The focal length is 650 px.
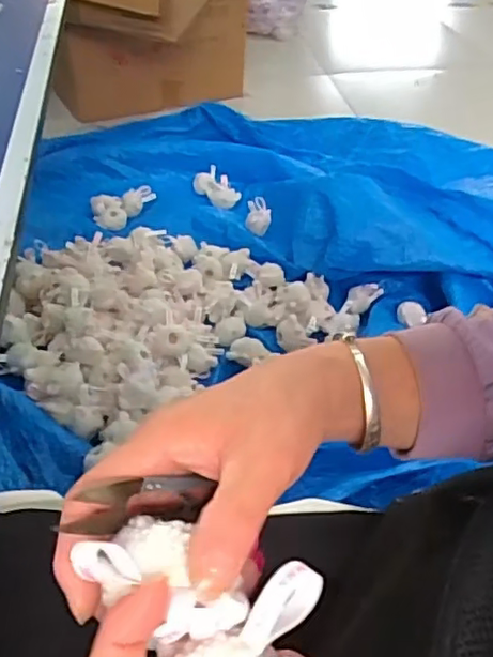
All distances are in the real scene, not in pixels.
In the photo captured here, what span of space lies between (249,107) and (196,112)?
0.933ft

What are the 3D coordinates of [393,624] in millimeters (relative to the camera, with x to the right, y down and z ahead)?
(70, 141, 319)

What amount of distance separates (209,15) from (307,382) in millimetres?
1456

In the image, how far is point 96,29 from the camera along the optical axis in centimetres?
134.7

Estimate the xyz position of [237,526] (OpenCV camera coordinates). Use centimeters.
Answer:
(-0.3, 7.5, 25.4)

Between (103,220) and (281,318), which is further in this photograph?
(103,220)

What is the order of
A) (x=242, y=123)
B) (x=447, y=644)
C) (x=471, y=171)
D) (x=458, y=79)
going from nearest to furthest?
(x=447, y=644) < (x=471, y=171) < (x=242, y=123) < (x=458, y=79)

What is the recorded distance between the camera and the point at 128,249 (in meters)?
1.198

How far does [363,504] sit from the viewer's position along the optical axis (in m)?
0.464

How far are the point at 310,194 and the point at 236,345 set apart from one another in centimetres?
33.3

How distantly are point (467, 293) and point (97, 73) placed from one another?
997 millimetres

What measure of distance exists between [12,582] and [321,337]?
2.557 ft

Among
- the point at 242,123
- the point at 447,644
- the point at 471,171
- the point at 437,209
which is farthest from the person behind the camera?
the point at 242,123

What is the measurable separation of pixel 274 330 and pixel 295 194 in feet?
0.936

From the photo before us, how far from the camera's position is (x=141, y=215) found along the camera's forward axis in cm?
132.1

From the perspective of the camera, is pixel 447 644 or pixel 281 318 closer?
pixel 447 644

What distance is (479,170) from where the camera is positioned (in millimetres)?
1364

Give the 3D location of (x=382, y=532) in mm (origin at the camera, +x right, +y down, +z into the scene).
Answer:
(84, 125, 407)

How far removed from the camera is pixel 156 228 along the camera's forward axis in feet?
4.156

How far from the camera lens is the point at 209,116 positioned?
5.127 ft

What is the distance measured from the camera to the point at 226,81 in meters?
1.711

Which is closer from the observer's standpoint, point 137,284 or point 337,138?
point 137,284

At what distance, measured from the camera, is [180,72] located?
157.7 centimetres
